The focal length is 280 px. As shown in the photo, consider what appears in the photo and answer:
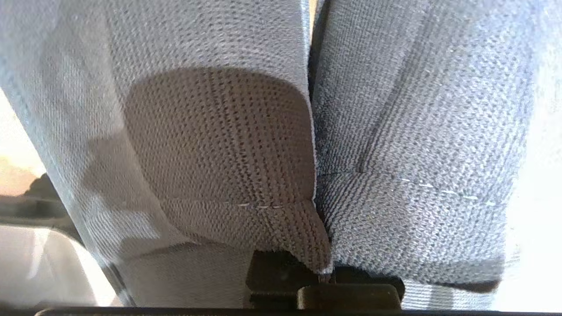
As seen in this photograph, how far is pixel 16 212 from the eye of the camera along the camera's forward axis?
0.968 feet

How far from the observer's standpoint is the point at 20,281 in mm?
286

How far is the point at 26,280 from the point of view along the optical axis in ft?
0.94

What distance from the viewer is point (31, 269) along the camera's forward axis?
0.28 metres

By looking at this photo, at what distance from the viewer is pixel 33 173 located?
1.674 ft

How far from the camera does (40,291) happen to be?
0.949 feet

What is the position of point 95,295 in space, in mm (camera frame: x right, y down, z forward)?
(-197, 142, 292)

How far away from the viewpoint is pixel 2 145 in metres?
0.50

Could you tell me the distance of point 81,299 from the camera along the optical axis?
0.957 ft

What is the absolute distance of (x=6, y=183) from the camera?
20.10 inches
